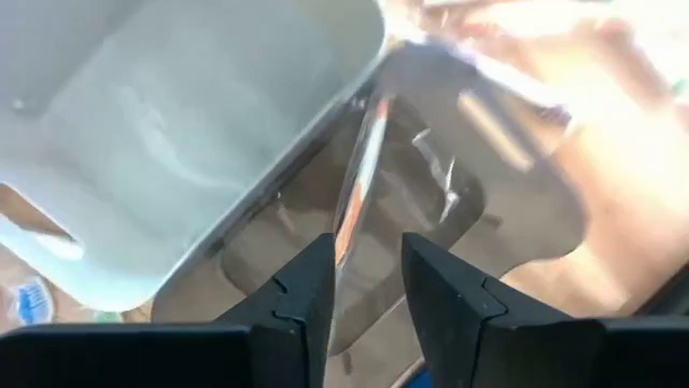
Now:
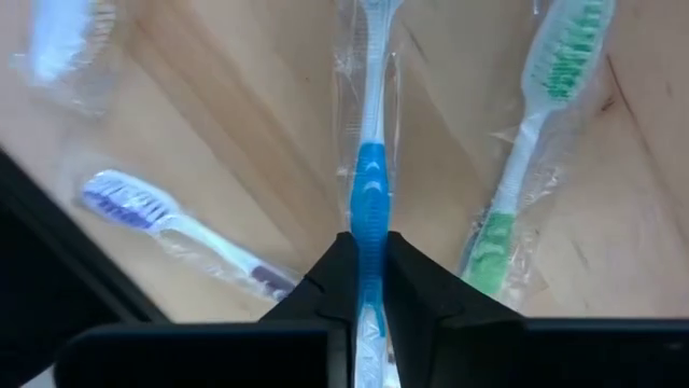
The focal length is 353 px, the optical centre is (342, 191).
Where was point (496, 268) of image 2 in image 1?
out of view
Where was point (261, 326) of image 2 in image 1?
on the gripper
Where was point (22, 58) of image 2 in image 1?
out of view
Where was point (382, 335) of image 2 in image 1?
out of view
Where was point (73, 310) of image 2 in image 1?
out of view
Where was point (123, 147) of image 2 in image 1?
out of view
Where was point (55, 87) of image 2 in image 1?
out of view
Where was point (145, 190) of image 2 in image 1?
out of view
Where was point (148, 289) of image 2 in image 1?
out of view
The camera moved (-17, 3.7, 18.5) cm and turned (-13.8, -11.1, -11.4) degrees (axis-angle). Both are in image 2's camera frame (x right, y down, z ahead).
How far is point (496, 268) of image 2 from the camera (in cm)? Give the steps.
Same point in image 1: out of view, so can't triangulate
Depth by eye: about 11.7 cm
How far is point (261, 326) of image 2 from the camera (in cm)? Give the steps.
Same point in image 1: it moves with the camera, so can't triangulate
Depth by eye: about 3.6 cm
